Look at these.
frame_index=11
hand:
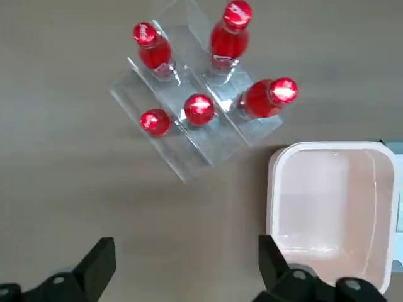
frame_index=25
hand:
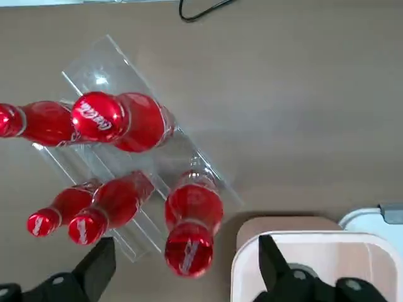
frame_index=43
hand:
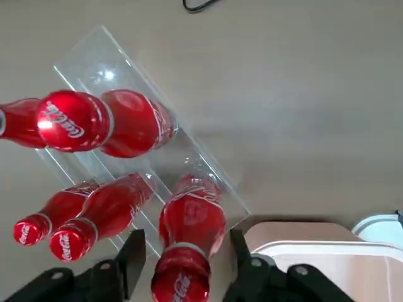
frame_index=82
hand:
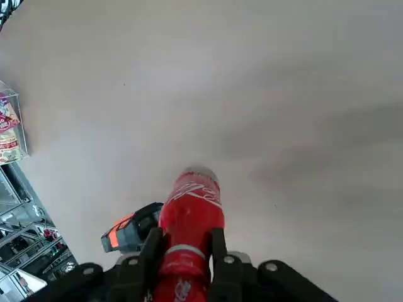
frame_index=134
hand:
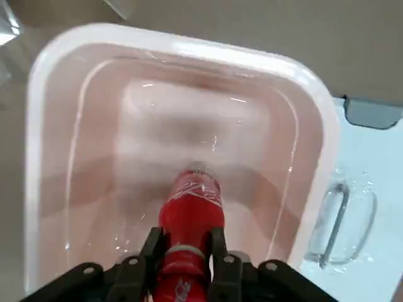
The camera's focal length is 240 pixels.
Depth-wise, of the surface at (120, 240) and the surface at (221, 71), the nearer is the surface at (221, 71).
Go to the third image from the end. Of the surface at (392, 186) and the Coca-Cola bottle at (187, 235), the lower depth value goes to the Coca-Cola bottle at (187, 235).
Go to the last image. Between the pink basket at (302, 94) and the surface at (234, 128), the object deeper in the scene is the surface at (234, 128).
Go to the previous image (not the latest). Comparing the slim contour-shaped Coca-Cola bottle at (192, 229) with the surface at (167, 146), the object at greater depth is the surface at (167, 146).
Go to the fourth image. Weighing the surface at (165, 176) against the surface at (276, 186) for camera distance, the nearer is the surface at (276, 186).
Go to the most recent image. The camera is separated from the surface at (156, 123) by 12 inches.
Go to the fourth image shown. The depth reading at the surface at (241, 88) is 18 inches.
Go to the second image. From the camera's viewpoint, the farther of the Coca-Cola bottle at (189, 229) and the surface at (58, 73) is the surface at (58, 73).
